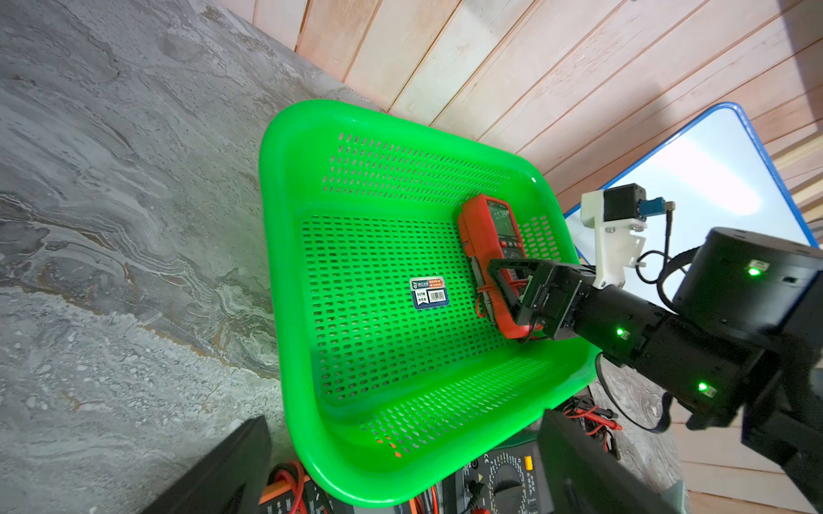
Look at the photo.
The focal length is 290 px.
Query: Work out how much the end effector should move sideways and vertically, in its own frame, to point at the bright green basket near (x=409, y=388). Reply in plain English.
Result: To line the gripper up with the bright green basket near (x=409, y=388) in its own frame, it should move 0.2 inches to the right and 5.8 inches down.
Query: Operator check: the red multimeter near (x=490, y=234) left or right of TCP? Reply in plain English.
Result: To grasp the red multimeter near (x=490, y=234), the jaws have to slide right.
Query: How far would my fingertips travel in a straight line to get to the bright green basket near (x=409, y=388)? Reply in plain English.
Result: The separation between the fingertips and the bright green basket near (x=409, y=388) measures 8.1 inches.
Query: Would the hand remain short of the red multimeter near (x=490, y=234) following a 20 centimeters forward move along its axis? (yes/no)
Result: Yes.
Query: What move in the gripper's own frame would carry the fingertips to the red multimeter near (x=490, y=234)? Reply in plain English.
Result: The TCP reaches the red multimeter near (x=490, y=234) after a tool-frame translation of 4.1 inches to the right, 1.6 inches down and 10.4 inches forward.
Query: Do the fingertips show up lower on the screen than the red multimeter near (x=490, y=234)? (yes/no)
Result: Yes.
